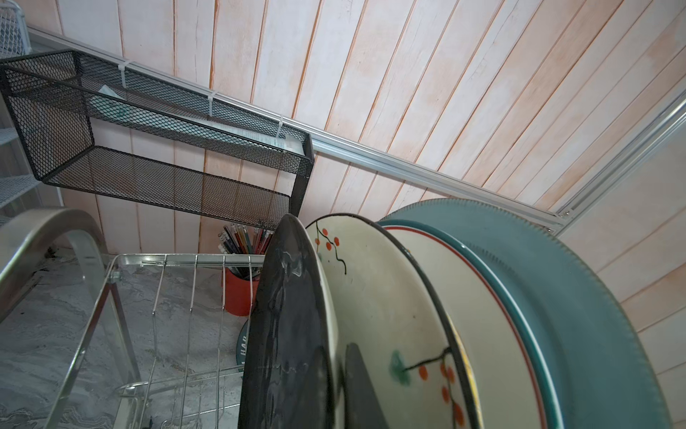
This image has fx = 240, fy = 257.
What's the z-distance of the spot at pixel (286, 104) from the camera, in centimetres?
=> 43.5
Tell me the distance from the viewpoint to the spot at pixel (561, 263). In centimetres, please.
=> 13.1
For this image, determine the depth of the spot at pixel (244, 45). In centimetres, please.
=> 37.8
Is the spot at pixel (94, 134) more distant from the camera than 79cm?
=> no
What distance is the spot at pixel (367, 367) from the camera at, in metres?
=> 0.132
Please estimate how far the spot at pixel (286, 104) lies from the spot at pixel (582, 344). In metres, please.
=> 0.459
